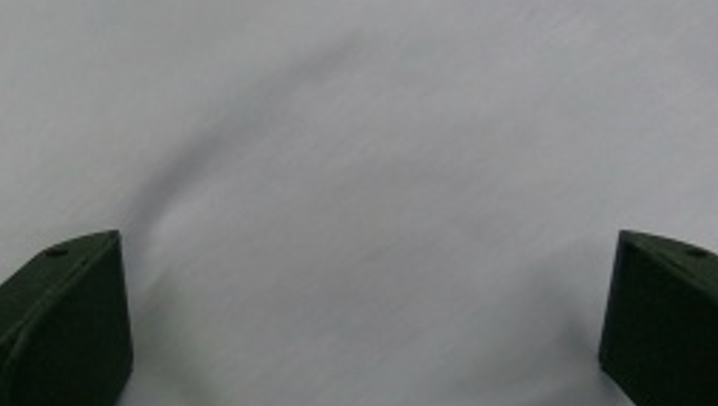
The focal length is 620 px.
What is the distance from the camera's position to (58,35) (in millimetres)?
137

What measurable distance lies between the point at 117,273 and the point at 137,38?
7.6 centimetres

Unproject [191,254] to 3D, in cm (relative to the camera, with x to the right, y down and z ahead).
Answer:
(-3.2, 1.0, 11.4)

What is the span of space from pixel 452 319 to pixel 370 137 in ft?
0.138

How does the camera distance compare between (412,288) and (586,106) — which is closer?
(412,288)

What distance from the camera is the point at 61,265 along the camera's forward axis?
0.252ft

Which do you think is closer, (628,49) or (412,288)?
(412,288)

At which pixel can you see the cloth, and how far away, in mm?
(373, 134), 131 mm

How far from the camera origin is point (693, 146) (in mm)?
140

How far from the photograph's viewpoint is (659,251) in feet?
0.291

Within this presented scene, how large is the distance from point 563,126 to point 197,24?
8.6cm

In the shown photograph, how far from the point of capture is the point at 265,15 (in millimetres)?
148

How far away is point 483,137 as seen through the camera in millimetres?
133

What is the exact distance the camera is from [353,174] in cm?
12.5

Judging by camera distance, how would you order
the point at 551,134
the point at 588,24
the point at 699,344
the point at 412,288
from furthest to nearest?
the point at 588,24 > the point at 551,134 > the point at 412,288 > the point at 699,344

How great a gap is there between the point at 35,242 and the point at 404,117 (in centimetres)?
7.8

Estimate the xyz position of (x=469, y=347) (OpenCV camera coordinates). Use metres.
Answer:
(0.019, 0.026, 0.109)

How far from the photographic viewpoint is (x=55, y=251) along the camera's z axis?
8.2 cm
